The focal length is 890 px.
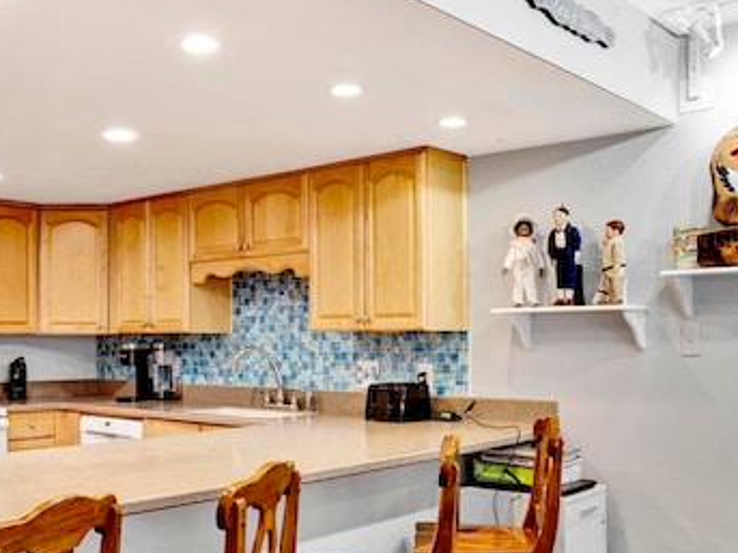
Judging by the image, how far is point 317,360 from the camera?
4.60 meters

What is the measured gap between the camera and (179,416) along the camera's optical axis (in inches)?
174

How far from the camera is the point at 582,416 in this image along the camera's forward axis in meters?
3.63

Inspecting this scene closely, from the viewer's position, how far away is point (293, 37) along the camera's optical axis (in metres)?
2.48

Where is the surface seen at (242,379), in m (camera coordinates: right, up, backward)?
(-0.72, -0.59, -5.00)

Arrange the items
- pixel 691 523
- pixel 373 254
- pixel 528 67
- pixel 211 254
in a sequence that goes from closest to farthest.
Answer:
pixel 528 67 → pixel 691 523 → pixel 373 254 → pixel 211 254

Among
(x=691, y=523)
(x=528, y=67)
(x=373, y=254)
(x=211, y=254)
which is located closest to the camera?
(x=528, y=67)

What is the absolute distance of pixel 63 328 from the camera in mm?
5293

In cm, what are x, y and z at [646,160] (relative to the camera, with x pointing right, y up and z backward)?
(107, 44, -353)

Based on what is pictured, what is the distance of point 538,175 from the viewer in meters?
3.83

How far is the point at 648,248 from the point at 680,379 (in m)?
0.51

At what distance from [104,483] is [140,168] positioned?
2.36 meters

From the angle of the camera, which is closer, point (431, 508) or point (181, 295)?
point (431, 508)

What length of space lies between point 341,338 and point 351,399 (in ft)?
1.03

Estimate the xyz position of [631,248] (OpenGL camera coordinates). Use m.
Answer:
(1.02, 0.11, -3.54)

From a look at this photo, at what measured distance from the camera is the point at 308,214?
4243 mm

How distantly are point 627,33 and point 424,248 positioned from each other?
1152 mm

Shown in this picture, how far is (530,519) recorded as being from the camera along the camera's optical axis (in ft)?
9.13

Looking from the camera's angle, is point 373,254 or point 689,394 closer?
point 689,394

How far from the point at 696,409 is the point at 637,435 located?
0.25 meters

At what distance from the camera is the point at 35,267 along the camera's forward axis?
17.3 feet

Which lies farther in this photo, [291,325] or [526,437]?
[291,325]

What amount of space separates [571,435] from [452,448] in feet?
5.46
